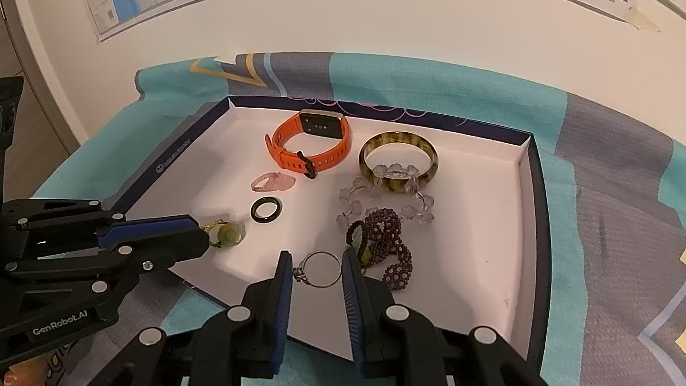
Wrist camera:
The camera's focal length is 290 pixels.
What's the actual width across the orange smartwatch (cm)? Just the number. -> 6.8
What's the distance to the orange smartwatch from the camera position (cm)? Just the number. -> 24.8
